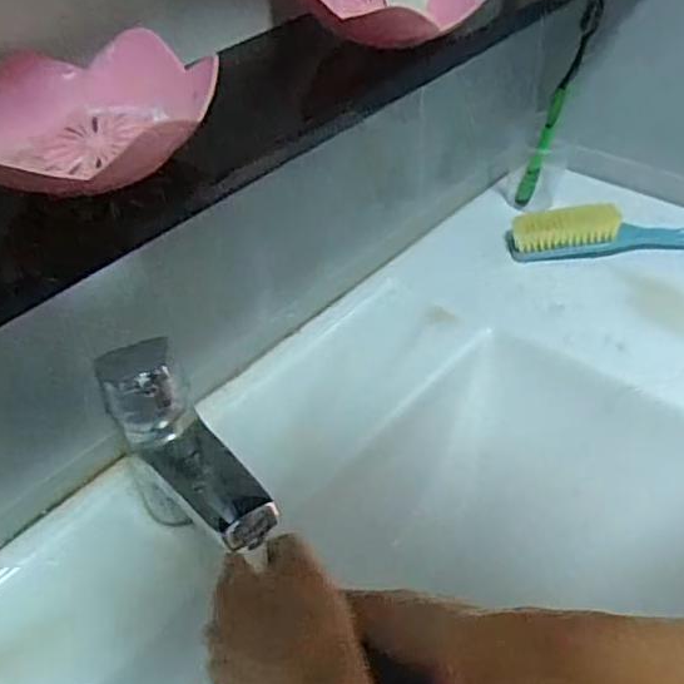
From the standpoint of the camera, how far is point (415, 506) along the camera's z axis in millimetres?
514

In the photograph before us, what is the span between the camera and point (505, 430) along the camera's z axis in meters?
0.53

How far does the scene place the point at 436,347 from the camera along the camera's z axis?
567mm

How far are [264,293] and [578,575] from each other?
0.31 m

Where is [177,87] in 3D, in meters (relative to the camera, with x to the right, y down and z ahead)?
(-0.073, -0.112, 0.317)

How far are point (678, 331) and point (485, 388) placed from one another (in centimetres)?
16.3

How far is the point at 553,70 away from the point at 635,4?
0.08 metres

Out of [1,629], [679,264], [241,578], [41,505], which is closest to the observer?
[241,578]

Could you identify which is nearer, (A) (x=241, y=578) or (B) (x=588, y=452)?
(A) (x=241, y=578)

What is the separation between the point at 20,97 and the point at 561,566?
43.7 centimetres

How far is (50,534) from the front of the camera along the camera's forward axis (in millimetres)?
450

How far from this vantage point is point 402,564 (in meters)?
0.50

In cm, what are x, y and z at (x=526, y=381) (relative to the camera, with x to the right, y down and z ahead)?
(14.3, 3.1, 53.9)

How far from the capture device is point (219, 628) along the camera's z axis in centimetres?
35.9

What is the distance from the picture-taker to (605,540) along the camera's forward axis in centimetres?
48.9

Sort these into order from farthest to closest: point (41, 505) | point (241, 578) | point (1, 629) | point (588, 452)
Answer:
point (588, 452) > point (41, 505) > point (1, 629) > point (241, 578)

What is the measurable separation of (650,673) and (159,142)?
30.0cm

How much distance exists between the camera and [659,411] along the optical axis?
0.51 meters

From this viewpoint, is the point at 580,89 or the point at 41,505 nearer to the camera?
the point at 41,505

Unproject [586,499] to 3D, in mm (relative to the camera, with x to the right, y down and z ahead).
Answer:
(177, 114, 501)

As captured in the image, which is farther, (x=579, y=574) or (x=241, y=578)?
(x=579, y=574)

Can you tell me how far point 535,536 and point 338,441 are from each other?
158 mm

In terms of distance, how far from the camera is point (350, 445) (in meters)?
0.52
